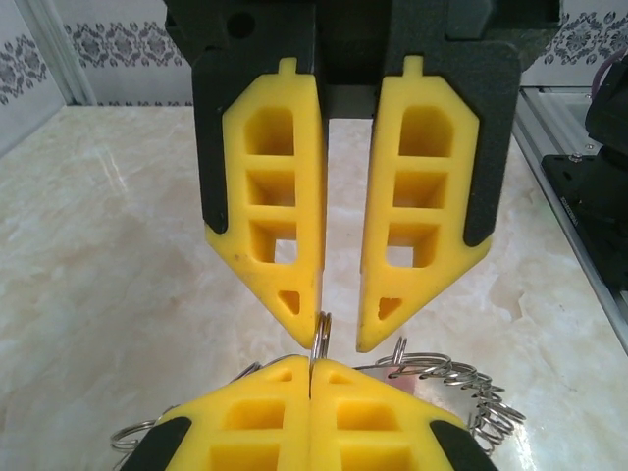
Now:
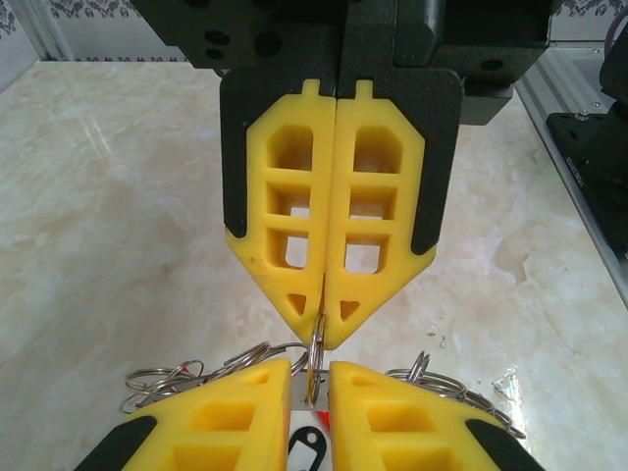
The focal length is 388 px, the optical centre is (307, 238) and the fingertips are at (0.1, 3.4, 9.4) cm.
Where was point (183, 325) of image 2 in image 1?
[188, 356]
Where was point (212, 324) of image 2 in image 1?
[216, 356]
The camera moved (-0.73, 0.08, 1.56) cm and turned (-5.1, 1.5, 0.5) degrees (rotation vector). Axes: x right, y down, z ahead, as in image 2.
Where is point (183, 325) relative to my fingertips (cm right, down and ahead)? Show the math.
Match in image 1: (188, 356)
Lens distortion: small
Corrected for the turn = (188, 356) rotated by (5.1, -1.5, -0.5) degrees = (181, 321)
Shift in y = 321 - 325 = -4 px, too small to triangulate
Depth: about 28.8 cm
Right of the camera = (x - centre x) * depth / focal length = (183 - 307) * 28.8 / 388 = -9.2 cm
Down from the camera = (y - centre y) * depth / focal length = (325 - 238) * 28.8 / 388 = 6.5 cm
Offset = (right, down, depth) - fingertips = (-9.2, 6.5, 28.8) - (0.1, 3.4, 9.4) = (-9.3, 3.1, 19.4) cm
Would the fingertips close on that exact spot? no
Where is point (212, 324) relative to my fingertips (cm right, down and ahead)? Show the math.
Match in image 1: (216, 356)
Lens distortion: small
Corrected for the turn = (216, 356) rotated by (5.1, -1.5, -0.5) degrees = (208, 321)
Shift in x = 208 - 212 = -4 px, too small to triangulate
Depth: about 28.8 cm
Right of the camera = (x - centre x) * depth / focal length = (212 - 307) * 28.8 / 388 = -7.1 cm
Down from the camera = (y - centre y) * depth / focal length = (324 - 238) * 28.8 / 388 = 6.4 cm
Offset = (right, down, depth) - fingertips = (-7.1, 6.4, 28.8) - (0.1, 3.4, 9.4) = (-7.2, 3.0, 19.4) cm
Would the fingertips close on that exact spot? no
